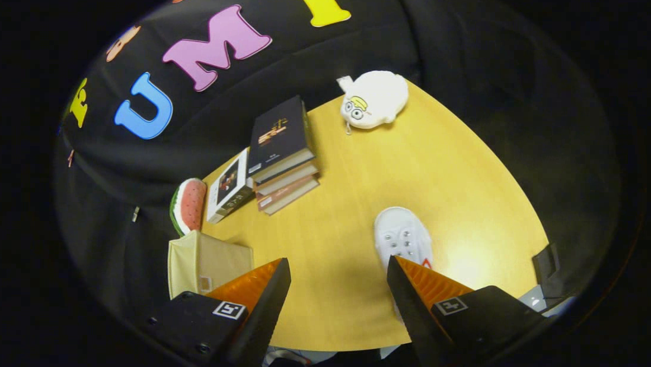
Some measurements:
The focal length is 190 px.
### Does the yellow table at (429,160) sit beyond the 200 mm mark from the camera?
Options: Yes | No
Yes

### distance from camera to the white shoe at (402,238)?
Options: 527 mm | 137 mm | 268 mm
268 mm

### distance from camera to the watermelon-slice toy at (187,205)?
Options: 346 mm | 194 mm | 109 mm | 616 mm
616 mm

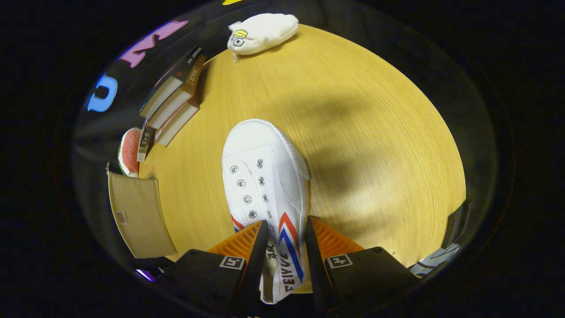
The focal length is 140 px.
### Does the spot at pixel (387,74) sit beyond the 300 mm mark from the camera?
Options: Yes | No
No

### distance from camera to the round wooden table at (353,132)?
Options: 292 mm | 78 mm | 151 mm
151 mm

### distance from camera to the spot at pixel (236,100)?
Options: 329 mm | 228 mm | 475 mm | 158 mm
228 mm

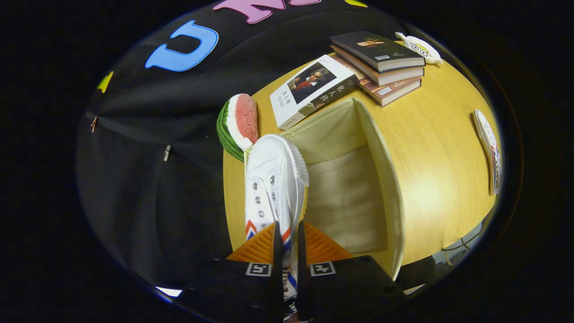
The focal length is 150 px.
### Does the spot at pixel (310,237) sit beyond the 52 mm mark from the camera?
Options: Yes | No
Yes

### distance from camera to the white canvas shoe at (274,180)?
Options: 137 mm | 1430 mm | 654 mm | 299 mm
137 mm

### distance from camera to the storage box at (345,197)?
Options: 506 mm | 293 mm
293 mm

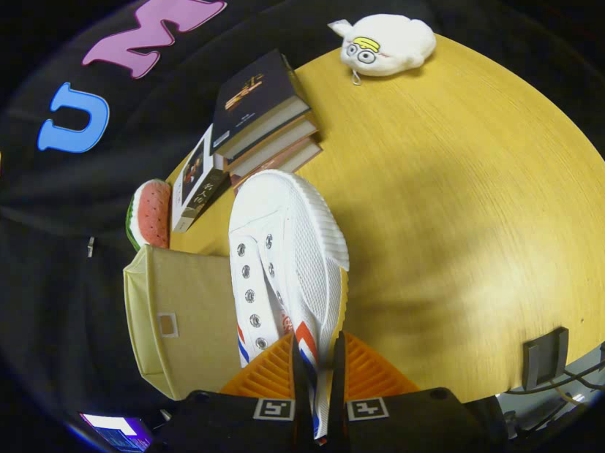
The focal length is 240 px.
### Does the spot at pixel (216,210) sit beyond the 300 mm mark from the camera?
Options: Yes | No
Yes

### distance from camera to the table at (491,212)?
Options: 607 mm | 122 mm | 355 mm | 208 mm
208 mm

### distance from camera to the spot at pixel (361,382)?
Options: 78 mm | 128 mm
78 mm

